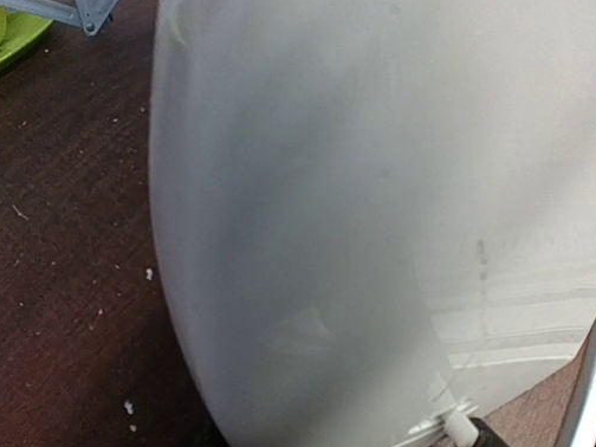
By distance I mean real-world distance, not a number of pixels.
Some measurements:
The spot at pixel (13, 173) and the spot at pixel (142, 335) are 5.4 inches apart.
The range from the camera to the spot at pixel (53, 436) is 4.1 inches.
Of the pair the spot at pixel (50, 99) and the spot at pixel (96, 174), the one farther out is the spot at pixel (50, 99).
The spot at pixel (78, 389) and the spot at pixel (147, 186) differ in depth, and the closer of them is the spot at pixel (78, 389).
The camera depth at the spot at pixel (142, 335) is 5.1 inches.
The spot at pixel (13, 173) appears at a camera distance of 7.3 inches.
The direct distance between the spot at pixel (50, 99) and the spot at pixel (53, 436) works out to 8.3 inches.
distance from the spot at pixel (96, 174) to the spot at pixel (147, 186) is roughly 1.3 inches
